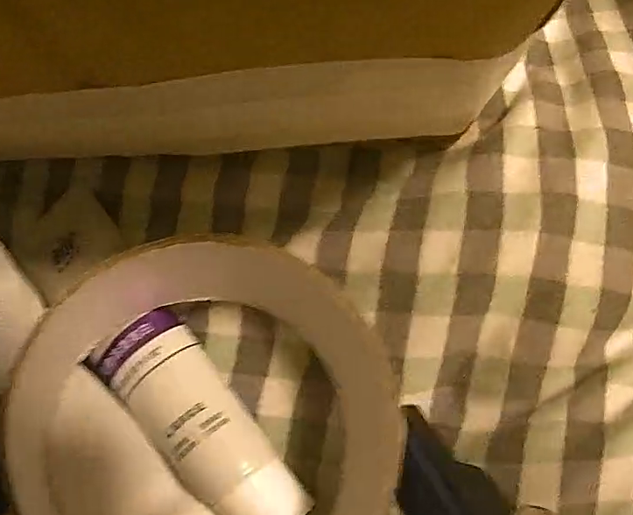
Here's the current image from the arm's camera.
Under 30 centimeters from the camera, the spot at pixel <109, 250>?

yes

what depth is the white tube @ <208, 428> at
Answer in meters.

Roughly 0.118 meters from the viewpoint.

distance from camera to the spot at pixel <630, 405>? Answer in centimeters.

10.6 centimeters, roughly.

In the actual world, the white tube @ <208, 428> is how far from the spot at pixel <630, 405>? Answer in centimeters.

Roughly 9.9 centimeters.

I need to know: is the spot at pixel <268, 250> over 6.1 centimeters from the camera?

yes

